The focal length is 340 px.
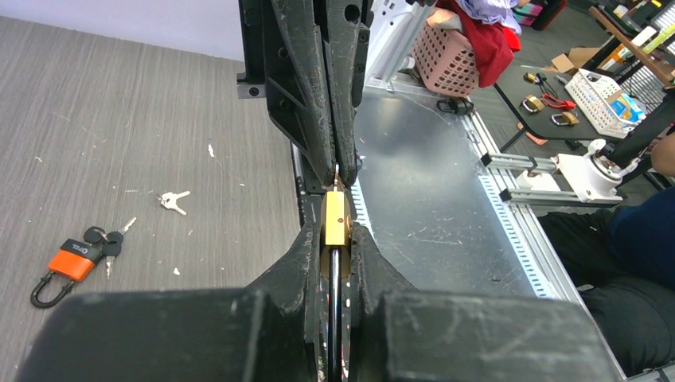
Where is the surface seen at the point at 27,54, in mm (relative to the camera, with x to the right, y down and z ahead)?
(-554, -248, 610)

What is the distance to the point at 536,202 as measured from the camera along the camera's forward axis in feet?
2.771

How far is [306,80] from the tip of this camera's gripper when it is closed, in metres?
0.070

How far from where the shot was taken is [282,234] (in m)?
0.579

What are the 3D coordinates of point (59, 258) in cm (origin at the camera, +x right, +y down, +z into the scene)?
(-35.1, 8.2, 43.0)

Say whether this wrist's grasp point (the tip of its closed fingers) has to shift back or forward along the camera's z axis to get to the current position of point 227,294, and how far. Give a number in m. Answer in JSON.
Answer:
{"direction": "back", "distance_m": 0.115}

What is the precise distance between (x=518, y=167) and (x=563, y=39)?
427.5 centimetres

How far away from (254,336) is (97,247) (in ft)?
1.757

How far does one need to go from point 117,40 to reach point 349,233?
805 millimetres

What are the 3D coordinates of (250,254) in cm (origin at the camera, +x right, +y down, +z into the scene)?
(-13.6, 9.6, 53.9)

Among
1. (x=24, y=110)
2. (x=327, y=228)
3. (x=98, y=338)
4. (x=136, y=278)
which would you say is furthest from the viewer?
(x=24, y=110)

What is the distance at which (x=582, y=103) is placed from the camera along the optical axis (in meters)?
1.335

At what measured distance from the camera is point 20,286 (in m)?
0.417

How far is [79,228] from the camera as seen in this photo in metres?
0.476

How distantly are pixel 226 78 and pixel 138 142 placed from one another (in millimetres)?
251

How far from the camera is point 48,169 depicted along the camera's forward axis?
1.665ft

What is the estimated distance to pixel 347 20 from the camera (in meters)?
0.165

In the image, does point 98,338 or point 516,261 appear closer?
point 98,338

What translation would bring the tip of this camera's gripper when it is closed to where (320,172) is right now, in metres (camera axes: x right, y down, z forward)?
(-0.005, -0.028, 0.012)

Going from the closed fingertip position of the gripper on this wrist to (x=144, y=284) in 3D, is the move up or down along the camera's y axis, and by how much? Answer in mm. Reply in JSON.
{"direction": "down", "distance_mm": 106}

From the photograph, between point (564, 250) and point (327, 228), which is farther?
point (564, 250)

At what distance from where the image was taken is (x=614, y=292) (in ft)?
2.429

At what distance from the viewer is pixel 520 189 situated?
0.827m

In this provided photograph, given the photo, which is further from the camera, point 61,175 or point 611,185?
point 611,185

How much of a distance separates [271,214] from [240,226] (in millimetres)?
57

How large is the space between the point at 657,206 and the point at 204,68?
1.100 metres

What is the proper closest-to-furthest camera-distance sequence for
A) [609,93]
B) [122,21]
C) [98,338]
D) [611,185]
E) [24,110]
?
[98,338]
[24,110]
[122,21]
[611,185]
[609,93]
